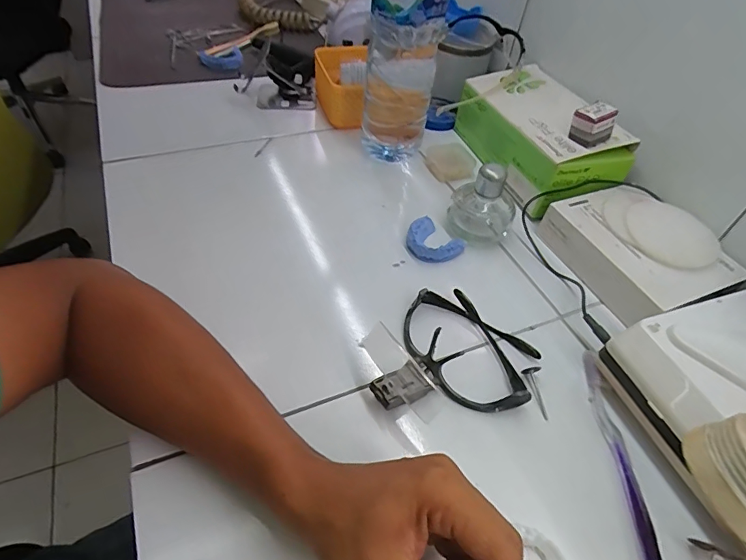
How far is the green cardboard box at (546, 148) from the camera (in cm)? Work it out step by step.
Opposite edges: (478, 76), (621, 179)
Physical span ≈ 23.2 cm
Span in the image = √((621 - 478)² + (179 - 76)²) = 176 px
Focal length ≈ 450 px
Distance = focal length × physical span / span in the image = 450 × 23.2 / 176 = 59.3 cm
